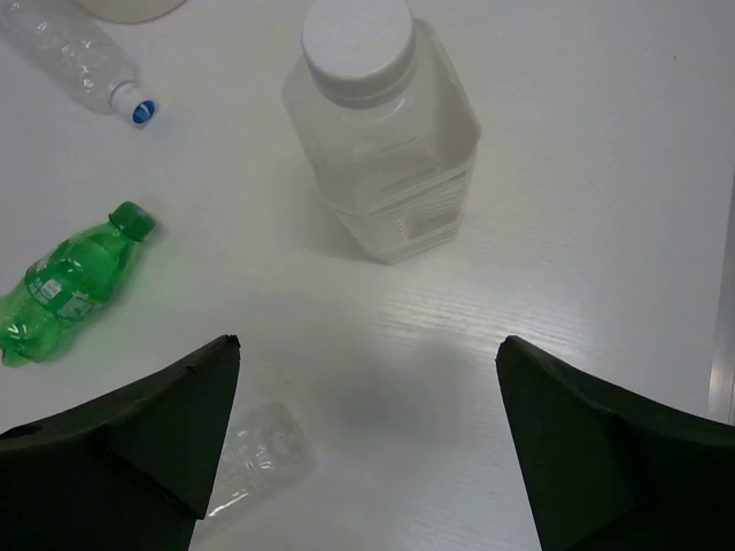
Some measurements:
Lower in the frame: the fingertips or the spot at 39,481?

the spot at 39,481

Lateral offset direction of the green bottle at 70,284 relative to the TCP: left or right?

left

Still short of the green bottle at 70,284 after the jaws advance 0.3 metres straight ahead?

no

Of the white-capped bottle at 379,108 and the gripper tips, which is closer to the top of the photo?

the white-capped bottle at 379,108

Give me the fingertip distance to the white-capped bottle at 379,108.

approx. 0.088 metres

